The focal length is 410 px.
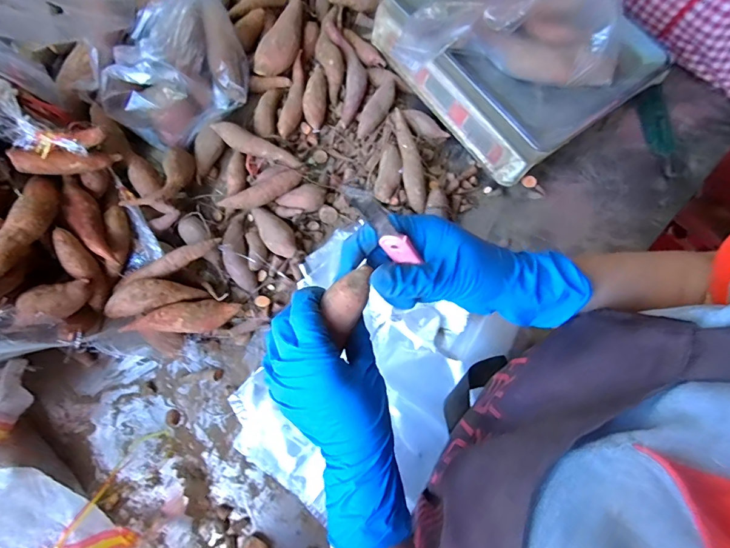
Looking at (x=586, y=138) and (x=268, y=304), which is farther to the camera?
(x=586, y=138)

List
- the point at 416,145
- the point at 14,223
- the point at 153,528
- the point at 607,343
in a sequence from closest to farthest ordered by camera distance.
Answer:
the point at 607,343
the point at 14,223
the point at 153,528
the point at 416,145

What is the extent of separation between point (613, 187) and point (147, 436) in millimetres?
724

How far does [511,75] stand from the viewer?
0.532 meters

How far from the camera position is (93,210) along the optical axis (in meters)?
0.488

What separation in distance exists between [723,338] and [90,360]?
0.618 meters

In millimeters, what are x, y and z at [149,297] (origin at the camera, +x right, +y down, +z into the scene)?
(-252, 28, 474)

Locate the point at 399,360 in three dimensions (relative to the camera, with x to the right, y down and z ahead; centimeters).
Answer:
(4.3, 10.8, 50.6)

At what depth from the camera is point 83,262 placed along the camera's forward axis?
46.9 centimetres

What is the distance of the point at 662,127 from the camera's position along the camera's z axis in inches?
24.72

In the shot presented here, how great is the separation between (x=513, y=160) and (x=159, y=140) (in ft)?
1.619

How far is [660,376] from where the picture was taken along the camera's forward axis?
0.208m

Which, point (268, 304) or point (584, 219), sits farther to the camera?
point (584, 219)

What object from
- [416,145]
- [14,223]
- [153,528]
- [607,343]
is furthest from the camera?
[416,145]

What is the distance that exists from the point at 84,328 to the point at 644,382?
20.89 inches

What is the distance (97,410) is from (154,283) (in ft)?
0.606

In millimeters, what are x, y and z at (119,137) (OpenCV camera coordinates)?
(-337, -188, 558)

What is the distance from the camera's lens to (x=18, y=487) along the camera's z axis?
361 mm

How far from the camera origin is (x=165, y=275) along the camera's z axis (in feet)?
1.629

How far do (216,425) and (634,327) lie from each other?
18.10 inches

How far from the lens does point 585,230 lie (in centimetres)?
58.3

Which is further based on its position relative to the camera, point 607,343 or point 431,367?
point 431,367

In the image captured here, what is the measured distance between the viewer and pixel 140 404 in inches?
20.07
